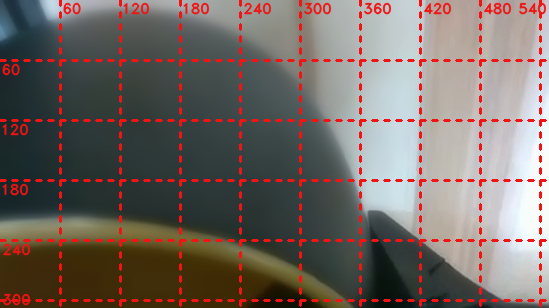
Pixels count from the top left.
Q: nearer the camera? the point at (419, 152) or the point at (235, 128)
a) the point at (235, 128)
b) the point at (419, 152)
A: a)
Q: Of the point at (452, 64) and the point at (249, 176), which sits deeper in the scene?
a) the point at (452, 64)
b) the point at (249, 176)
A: a)
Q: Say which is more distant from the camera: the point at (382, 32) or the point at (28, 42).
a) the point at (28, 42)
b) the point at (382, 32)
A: b)
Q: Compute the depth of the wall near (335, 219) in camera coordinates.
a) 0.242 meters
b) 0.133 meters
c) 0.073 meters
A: c)
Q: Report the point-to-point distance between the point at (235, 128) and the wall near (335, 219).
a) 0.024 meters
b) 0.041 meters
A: a)
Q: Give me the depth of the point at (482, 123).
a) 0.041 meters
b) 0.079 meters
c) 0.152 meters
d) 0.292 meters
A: c)
